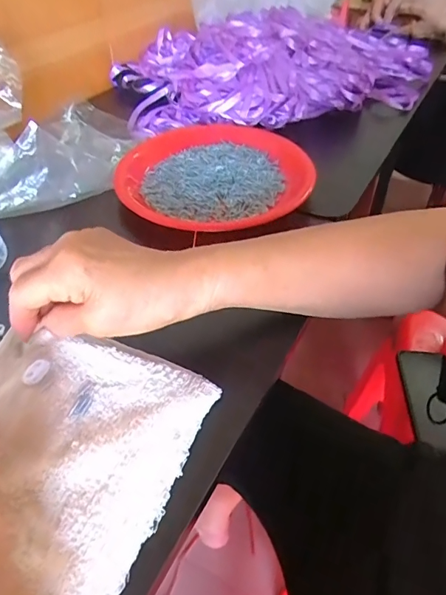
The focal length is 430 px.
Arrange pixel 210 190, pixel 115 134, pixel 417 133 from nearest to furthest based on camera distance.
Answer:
1. pixel 210 190
2. pixel 115 134
3. pixel 417 133

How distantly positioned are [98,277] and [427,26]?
1.051 meters

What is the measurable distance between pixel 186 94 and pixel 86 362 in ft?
1.528

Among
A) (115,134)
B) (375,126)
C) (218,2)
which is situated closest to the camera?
(115,134)

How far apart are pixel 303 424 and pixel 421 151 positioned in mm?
952

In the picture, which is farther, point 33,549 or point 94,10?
point 94,10

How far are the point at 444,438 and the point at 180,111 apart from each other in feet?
1.995

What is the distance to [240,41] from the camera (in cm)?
60.9

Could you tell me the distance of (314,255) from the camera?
32.6 cm

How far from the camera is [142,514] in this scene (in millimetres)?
251

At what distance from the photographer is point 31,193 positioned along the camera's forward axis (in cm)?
48.5

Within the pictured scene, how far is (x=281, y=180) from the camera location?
52.6 cm

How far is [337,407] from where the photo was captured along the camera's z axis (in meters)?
1.134

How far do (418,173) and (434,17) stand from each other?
1.370 feet

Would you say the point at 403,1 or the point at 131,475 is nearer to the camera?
the point at 131,475

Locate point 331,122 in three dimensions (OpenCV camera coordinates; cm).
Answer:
(16.8, -27.0, 67.1)

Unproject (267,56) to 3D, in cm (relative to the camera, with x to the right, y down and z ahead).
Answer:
(6.1, -33.1, 59.6)

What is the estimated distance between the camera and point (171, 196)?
50.1 cm

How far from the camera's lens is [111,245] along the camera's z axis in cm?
29.5

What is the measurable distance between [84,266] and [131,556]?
16.6cm

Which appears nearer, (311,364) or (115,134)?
(115,134)

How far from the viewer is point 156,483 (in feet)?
0.864

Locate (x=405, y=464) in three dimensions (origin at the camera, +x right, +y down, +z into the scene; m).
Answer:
(0.185, 0.170, 0.442)
